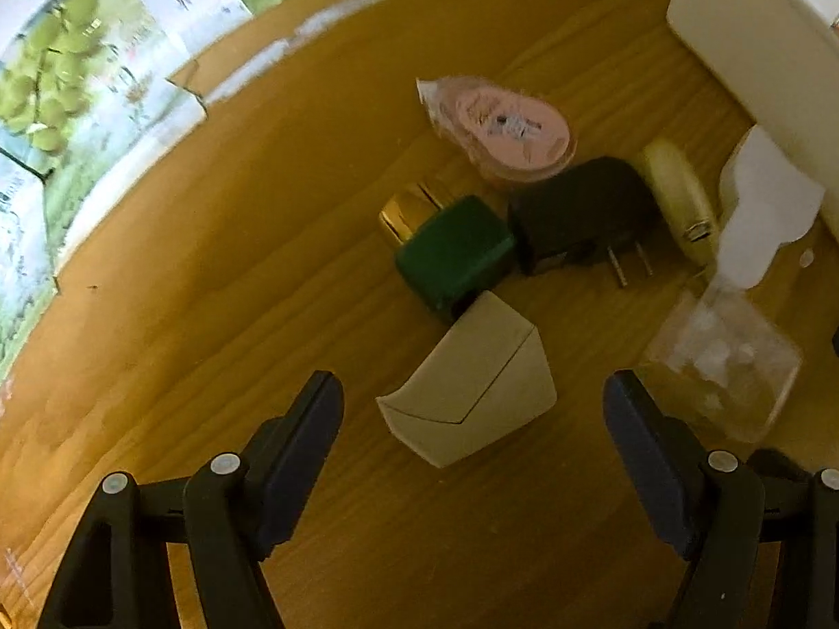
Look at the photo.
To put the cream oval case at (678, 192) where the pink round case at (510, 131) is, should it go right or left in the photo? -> left
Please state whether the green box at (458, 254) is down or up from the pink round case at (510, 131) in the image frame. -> down
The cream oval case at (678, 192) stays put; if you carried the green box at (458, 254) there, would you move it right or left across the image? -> right
